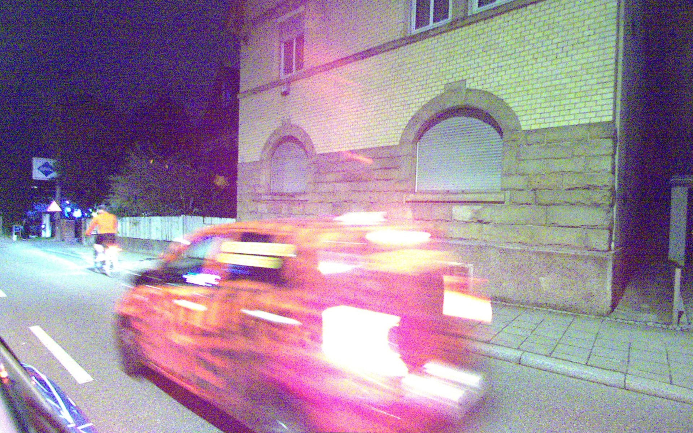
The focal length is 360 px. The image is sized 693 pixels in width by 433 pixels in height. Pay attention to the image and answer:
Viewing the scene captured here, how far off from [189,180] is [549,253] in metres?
16.3

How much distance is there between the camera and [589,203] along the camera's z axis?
5.11m

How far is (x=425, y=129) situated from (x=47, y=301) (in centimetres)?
784

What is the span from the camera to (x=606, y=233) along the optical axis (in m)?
4.93

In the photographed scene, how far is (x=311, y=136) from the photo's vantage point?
8.86 meters

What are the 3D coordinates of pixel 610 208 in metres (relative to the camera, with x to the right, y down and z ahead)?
(3.70, -0.09, 4.95)

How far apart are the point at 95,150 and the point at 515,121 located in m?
30.9

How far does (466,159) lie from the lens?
6.48m

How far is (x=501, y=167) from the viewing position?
608 centimetres

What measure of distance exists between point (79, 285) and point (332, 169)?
6550mm

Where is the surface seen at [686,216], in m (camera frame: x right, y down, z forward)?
(8.82, 0.03, 9.20)

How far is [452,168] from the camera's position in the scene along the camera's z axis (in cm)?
668

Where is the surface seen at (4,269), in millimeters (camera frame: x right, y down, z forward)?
(-11117, 1718, 11880)

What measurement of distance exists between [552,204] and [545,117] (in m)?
1.28

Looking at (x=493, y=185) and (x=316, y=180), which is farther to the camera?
(x=316, y=180)

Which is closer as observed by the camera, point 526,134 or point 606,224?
point 606,224

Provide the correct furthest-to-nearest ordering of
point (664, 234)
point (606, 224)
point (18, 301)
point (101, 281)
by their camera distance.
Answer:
point (664, 234)
point (101, 281)
point (18, 301)
point (606, 224)

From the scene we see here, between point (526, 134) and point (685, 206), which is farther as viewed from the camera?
point (685, 206)

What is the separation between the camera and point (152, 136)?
3963 centimetres

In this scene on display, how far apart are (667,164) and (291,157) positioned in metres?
13.9

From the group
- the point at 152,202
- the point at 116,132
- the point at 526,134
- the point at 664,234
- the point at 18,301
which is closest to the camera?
the point at 526,134

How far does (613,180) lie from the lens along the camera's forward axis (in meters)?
4.89

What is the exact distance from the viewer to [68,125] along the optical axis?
28744 mm
